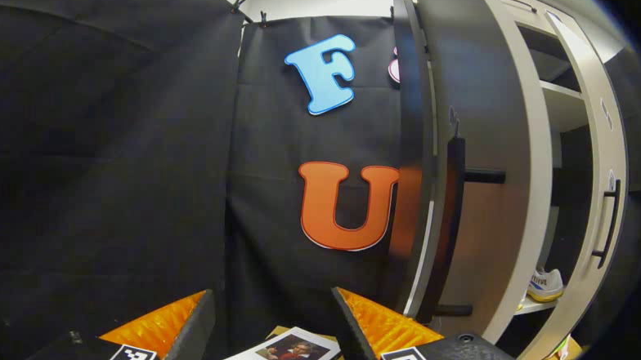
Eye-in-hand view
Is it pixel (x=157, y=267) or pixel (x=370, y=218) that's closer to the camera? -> Pixel (x=157, y=267).
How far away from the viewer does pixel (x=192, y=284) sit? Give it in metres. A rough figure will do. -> About 0.68 metres.
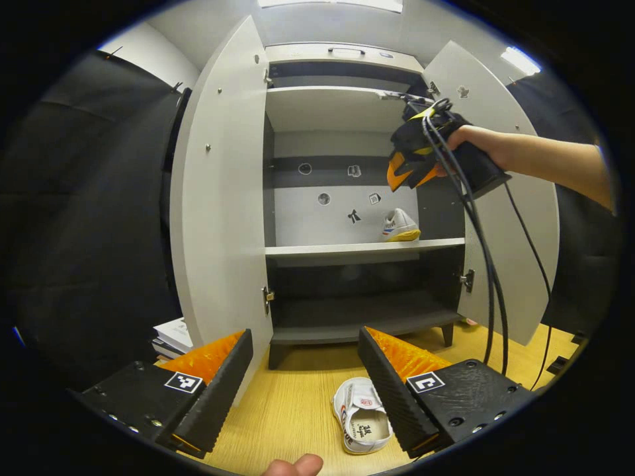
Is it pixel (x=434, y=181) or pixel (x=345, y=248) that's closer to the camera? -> Pixel (x=345, y=248).
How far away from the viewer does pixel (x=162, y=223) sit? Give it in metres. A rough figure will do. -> About 0.75 metres.
